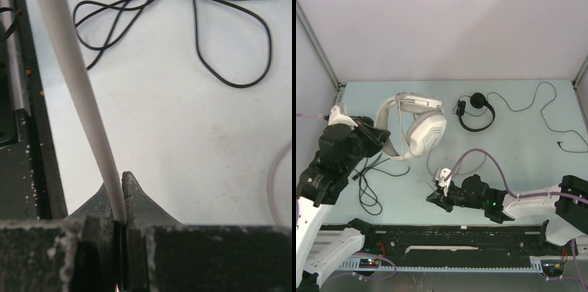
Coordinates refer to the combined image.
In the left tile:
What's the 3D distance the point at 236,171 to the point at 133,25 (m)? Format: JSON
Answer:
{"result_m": 0.224}
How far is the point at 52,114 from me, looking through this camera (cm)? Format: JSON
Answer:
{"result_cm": 28.8}
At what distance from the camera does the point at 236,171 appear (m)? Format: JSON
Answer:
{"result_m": 0.254}
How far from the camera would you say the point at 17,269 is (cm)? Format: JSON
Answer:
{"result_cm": 3.0}
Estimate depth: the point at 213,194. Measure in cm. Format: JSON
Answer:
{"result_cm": 24.6}
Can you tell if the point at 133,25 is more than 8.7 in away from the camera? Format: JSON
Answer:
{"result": true}
